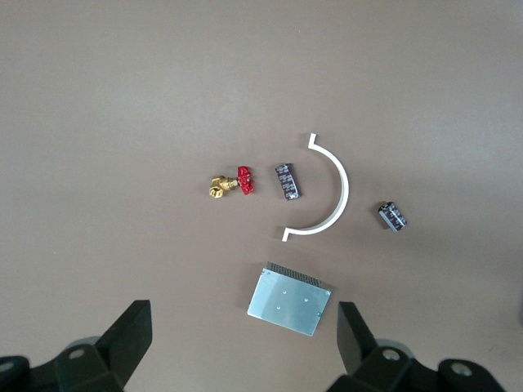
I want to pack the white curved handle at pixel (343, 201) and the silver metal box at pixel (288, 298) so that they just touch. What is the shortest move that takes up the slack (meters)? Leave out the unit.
0.056
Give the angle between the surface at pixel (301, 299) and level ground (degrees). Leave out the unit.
1
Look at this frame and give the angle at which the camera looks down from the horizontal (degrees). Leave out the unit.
80
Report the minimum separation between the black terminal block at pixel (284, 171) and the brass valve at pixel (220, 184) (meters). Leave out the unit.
0.068
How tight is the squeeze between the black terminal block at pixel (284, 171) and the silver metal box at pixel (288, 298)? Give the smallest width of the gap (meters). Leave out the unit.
0.125
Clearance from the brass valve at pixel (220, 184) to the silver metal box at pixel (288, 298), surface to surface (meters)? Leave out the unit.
0.150
